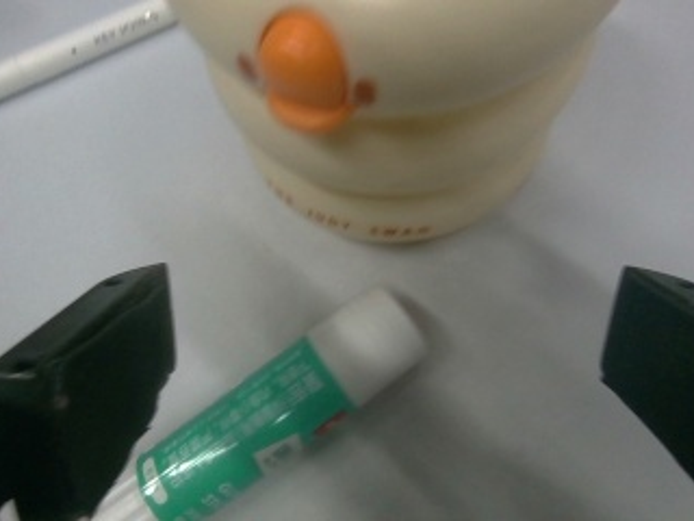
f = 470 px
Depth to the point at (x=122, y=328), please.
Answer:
0.072 m
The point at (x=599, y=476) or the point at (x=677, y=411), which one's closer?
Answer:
The point at (x=677, y=411)
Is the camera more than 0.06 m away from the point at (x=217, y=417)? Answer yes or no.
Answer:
Yes
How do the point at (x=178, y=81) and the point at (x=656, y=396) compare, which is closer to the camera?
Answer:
The point at (x=656, y=396)
